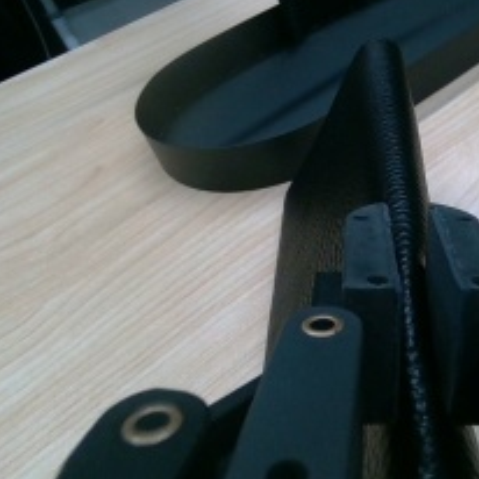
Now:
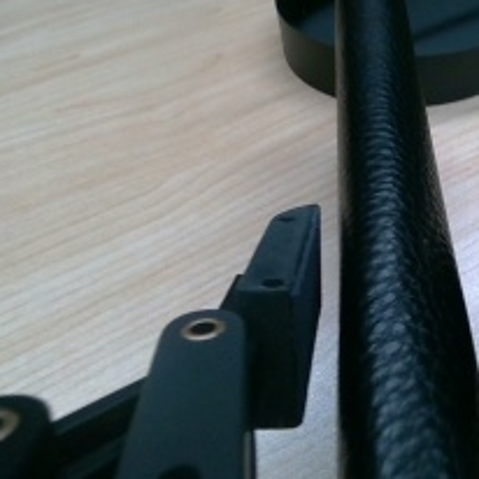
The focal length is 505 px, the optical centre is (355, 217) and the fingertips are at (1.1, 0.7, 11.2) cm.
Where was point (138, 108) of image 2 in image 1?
[20, 237]
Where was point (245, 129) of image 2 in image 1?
[118, 238]
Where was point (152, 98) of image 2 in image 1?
[33, 224]
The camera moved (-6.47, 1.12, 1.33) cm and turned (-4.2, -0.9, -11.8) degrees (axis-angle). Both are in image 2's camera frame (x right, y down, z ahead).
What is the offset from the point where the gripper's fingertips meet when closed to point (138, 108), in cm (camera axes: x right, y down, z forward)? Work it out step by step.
Same point in image 1: (20, 237)
Lens distortion: small
Without the rotation = (20, 237) rotated by (4.2, 0.9, 11.8) degrees = (36, 132)
Disparity in x = 36 − 138 = -102 px
Pixels from centre = 36 − 355 = -319 px
Depth = (focal length × move right − pixels from centre × move ahead) ÷ disparity = (505 × (-6.47) − (-319) × 1.33) ÷ (-102) = (-3267.35 − (-424.27)) ÷ (-102) = -2843.08 ÷ (-102) = 27.9 cm
Right of the camera = (x − centre x) × depth ÷ focal length = (138 − 355) × 27.9 ÷ 505 = -12.0 cm
Down from the camera = (y − centre y) × depth ÷ focal length = (108 − 217) × 27.9 ÷ 505 = -6.0 cm
From the fingertips = (right, down, depth) − fingertips = (-12.0, -6.0, 27.9) − (1.1, 0.7, 11.2) = (-13.1, -6.7, 16.7) cm
If I closed now, would that point be between the fingertips? no
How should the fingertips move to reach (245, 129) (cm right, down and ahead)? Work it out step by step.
Same point in image 1: (118, 238)
Lens distortion: small
Without the rotation = (118, 238) rotated by (4.2, 0.9, 11.8) degrees = (131, 153)
Disparity in x = 131 − 245 = -114 px
Pixels from centre = 131 − 355 = -224 px
Depth = (focal length × move right − pixels from centre × move ahead) ÷ disparity = (505 × (-6.47) − (-224) × 1.33) ÷ (-114) = (-3267.35 − (-297.92)) ÷ (-114) = -2969.43 ÷ (-114) = 26.0 cm
Right of the camera = (x − centre x) × depth ÷ focal length = (245 − 355) × 26.0 ÷ 505 = -5.7 cm
Down from the camera = (y − centre y) × depth ÷ focal length = (129 − 217) × 26.0 ÷ 505 = -4.5 cm
From the fingertips = (right, down, depth) − fingertips = (-5.7, -4.5, 26.0) − (1.1, 0.7, 11.2) = (-6.8, -5.2, 14.8) cm
If I closed now, would that point be between the fingertips? no
